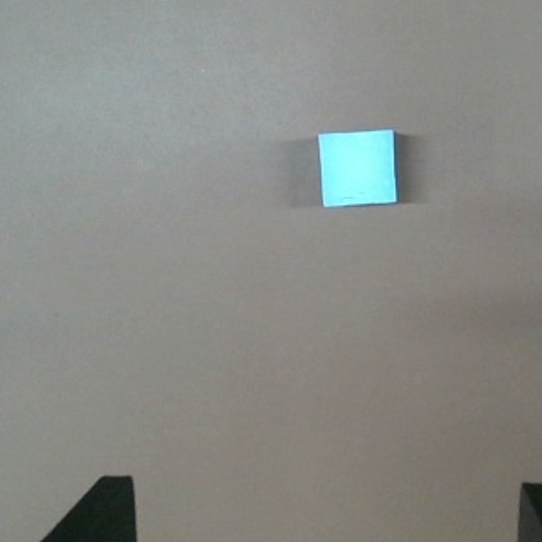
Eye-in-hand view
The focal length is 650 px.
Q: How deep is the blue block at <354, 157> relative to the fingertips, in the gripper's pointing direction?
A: approximately 38.1 cm
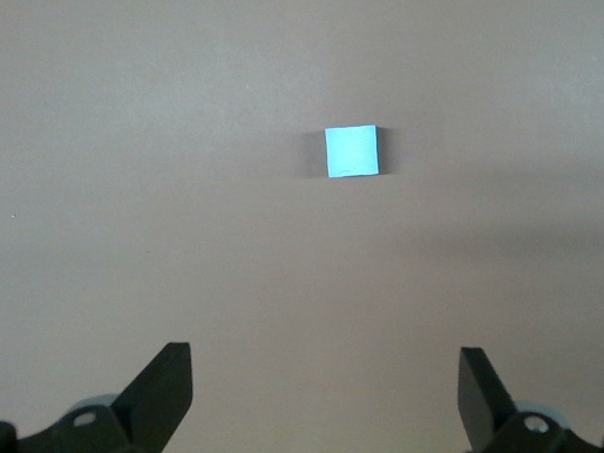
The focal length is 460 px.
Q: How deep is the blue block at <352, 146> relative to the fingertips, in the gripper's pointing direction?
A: approximately 39.4 cm
